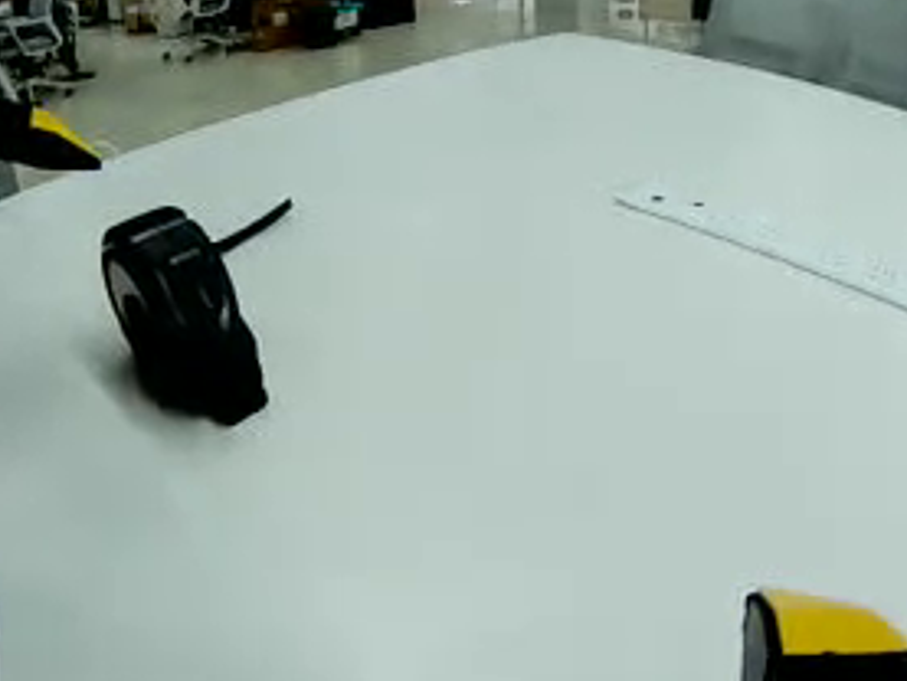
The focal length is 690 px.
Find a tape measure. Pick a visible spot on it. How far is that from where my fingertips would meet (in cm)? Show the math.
Where the fingertips would meet: at (399, 596), depth ≈ 12.5 cm
Tape measure: at (185, 312), depth ≈ 30.4 cm
Ahead = object depth - fingertip depth = 30.4 - 12.5 = 17.9 cm
Right of the fingertips ≈ -9.1 cm
Down from the fingertips ≈ -4.7 cm
Straight-line distance = √(ahead² + right² + down²) = √(17.9² + (-9.1)² + (-4.7)²) = 20.6 cm
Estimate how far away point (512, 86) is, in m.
0.809
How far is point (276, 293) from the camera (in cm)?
41.7
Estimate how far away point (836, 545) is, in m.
0.219
